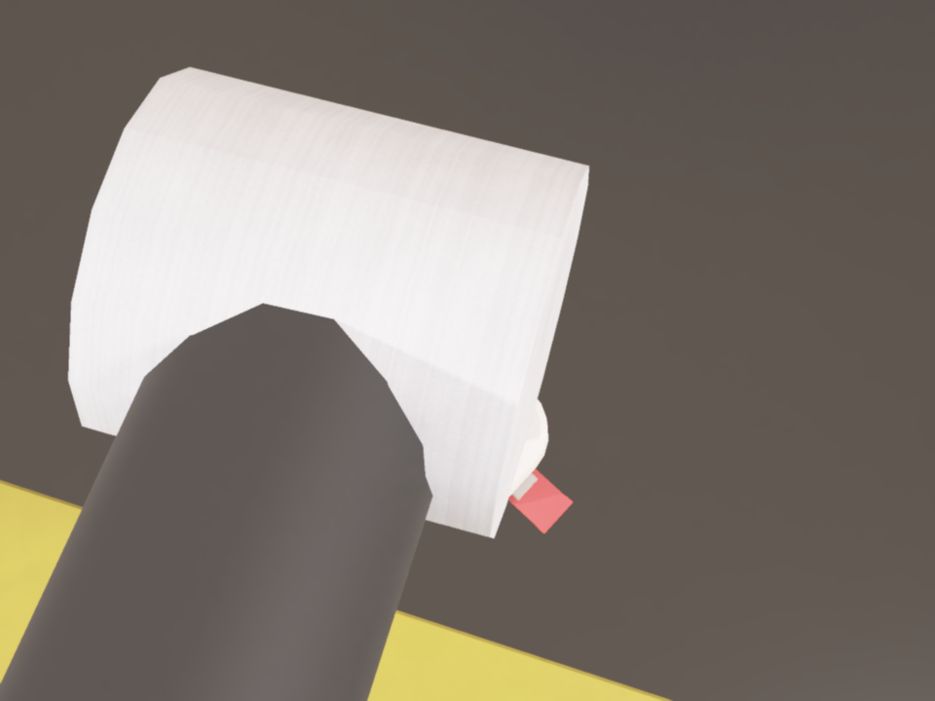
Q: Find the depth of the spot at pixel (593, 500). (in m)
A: 1.83
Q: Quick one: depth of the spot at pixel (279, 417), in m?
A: 0.35
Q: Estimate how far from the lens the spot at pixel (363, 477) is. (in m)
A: 0.35
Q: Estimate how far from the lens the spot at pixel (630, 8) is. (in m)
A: 2.08
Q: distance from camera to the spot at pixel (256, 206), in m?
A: 0.37
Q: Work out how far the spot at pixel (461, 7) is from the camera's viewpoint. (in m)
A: 2.07
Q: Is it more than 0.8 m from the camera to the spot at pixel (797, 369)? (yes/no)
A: yes
